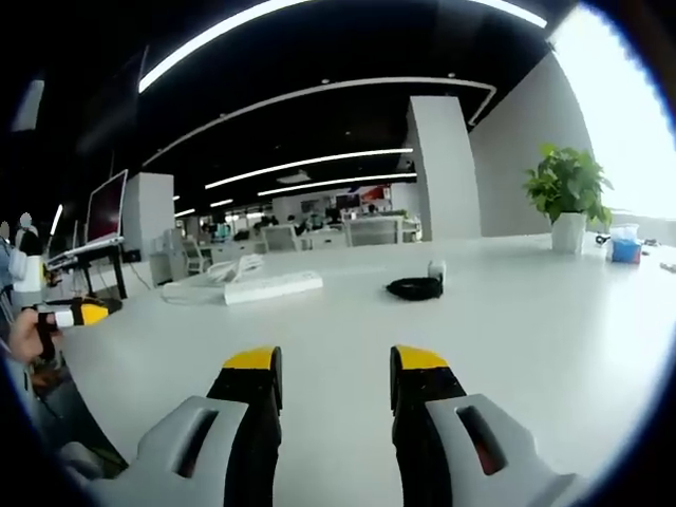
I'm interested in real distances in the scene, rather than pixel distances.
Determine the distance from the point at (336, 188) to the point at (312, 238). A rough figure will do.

2.25 metres

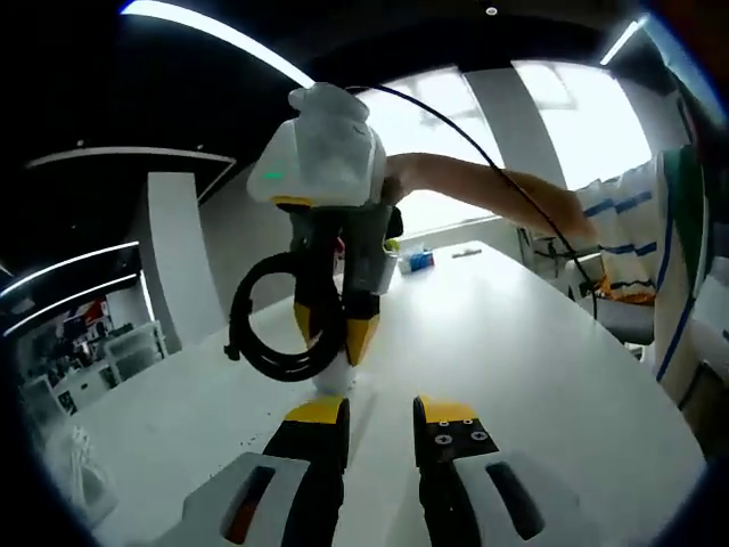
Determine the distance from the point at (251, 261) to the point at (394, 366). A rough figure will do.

3.06 metres

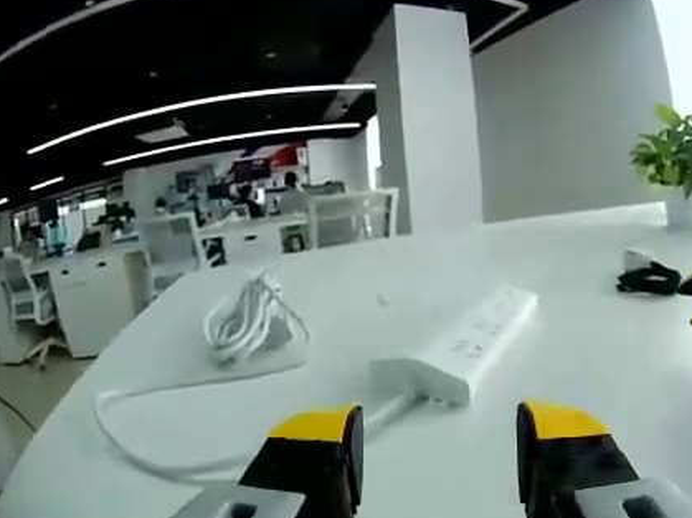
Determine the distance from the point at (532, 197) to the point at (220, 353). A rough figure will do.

3.23 metres

